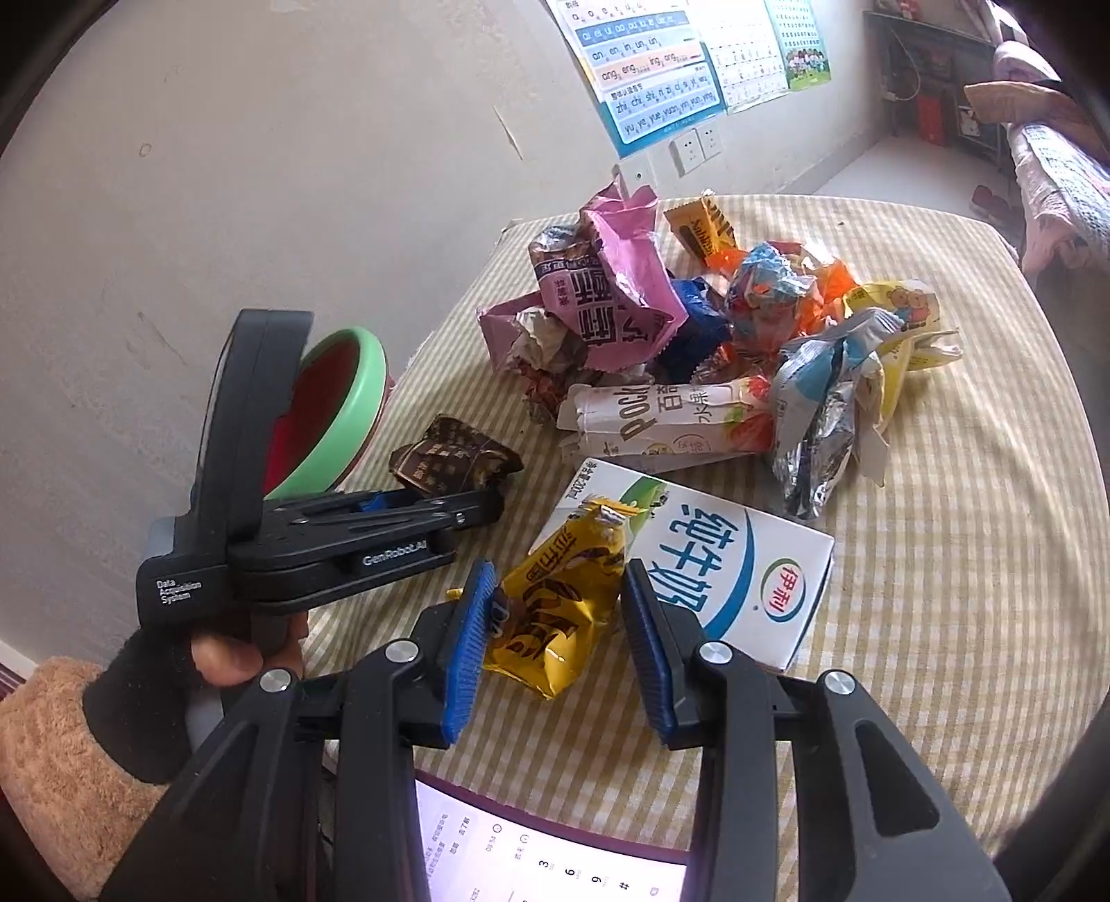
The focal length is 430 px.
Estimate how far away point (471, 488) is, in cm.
21.6
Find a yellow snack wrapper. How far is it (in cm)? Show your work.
Position in the image: (553, 606)
Endpoints: (518, 566), (611, 612)
Apparent span = √((611 − 518)² + (612 − 566)²) = 104 px
Actual span ≈ 3.0 cm
Depth = focal length × actual span ÷ apparent span = 430 × 3.0 ÷ 104 = 12.4 cm
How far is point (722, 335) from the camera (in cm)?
19.8
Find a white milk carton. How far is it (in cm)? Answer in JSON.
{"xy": [749, 571], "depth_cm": 13.0}
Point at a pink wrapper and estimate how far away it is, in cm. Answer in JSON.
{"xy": [603, 277], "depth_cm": 20.2}
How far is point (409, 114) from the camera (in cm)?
42.8
